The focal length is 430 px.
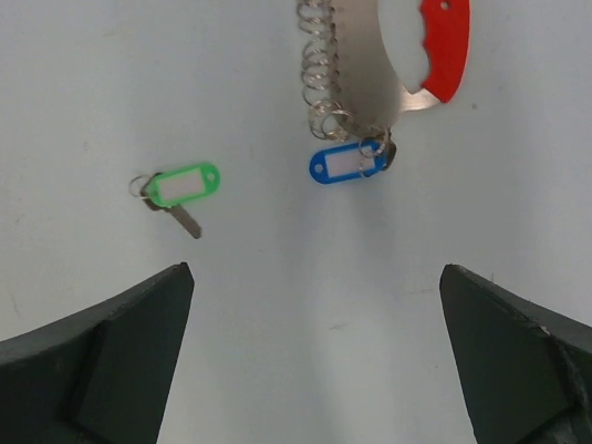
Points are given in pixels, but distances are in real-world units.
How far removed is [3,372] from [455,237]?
0.26 meters

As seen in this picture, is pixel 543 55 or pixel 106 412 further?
pixel 543 55

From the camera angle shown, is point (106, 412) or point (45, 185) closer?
point (106, 412)

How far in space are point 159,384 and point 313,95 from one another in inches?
8.39

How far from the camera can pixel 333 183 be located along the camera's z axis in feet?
0.94

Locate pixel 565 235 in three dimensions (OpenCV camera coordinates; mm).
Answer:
(170, 8, 262)

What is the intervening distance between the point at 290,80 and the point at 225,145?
6.2 cm

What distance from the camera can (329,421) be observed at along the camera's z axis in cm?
29.4

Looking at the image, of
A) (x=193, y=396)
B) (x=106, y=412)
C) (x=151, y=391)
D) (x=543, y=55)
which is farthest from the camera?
(x=193, y=396)

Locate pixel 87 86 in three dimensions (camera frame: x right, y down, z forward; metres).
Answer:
(-0.147, -0.096, 0.313)

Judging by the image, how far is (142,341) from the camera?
4.36 inches

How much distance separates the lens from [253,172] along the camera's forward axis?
294 mm

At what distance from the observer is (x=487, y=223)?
0.27 meters

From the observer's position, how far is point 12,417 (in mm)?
66

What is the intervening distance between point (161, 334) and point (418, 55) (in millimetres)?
235

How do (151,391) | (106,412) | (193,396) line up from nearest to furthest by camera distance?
(106,412) < (151,391) < (193,396)

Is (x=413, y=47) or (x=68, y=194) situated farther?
(x=68, y=194)

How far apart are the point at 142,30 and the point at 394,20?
172 millimetres

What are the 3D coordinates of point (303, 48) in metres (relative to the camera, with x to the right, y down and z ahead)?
(0.005, -0.114, 0.285)

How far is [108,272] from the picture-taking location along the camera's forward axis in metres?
0.32

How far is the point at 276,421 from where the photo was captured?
300 millimetres

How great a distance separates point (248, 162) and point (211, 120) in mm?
38

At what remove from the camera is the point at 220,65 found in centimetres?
29.5
